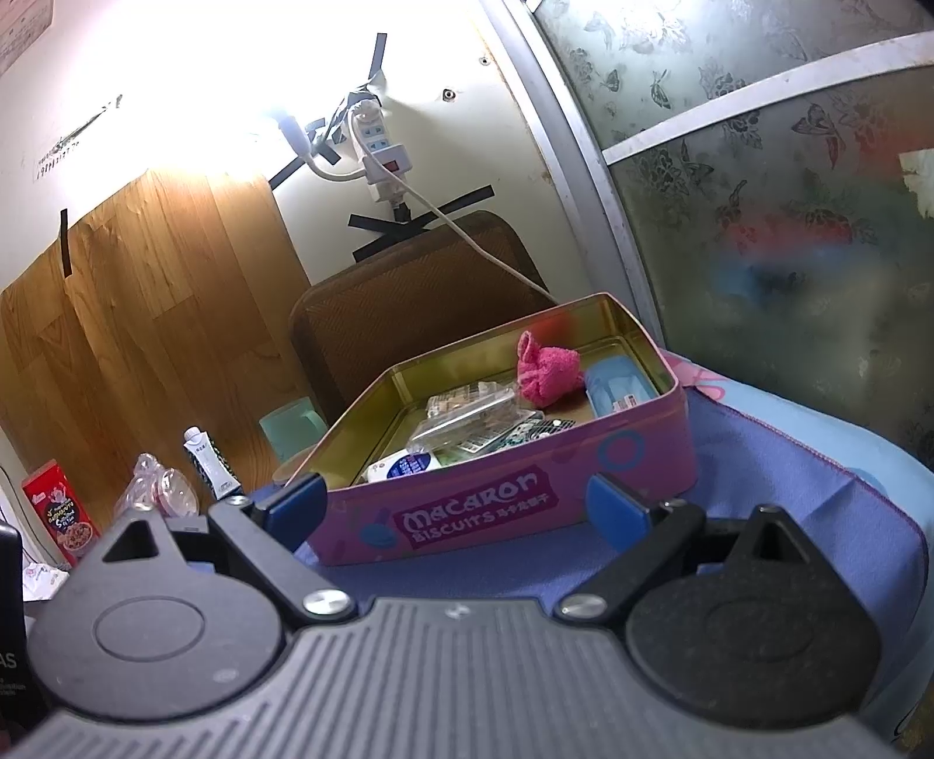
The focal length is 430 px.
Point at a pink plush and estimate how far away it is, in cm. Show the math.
Location: (549, 372)
Endpoints: (517, 369), (579, 369)
Size in pixels = 579 - 517 = 62 px
Actual size ≈ 6.2 cm
Depth = focal length · actual size / size in pixels = 430 · 6.2 / 62 = 43.0 cm
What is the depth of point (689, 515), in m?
0.080
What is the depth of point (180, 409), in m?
0.591
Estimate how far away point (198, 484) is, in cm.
58.4
